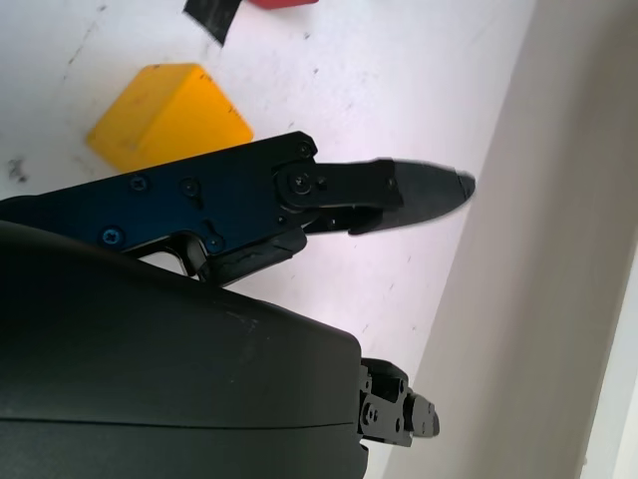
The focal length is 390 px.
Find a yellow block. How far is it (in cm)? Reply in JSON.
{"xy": [167, 113], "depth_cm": 16.3}
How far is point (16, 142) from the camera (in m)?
0.162
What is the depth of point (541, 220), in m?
0.835
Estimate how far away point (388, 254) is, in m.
0.475
